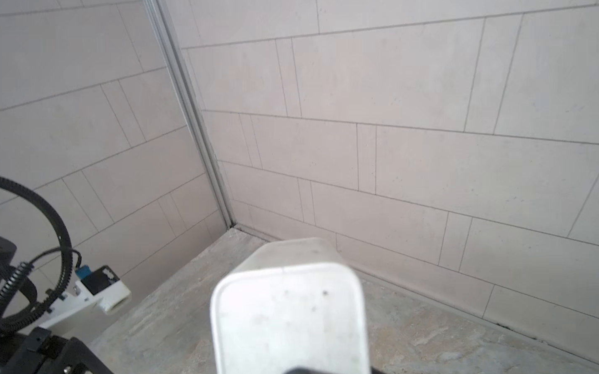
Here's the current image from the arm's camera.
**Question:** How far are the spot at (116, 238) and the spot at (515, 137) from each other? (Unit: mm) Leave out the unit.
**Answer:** 821

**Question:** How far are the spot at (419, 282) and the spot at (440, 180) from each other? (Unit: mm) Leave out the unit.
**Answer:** 237

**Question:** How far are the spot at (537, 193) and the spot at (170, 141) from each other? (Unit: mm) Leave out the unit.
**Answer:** 780

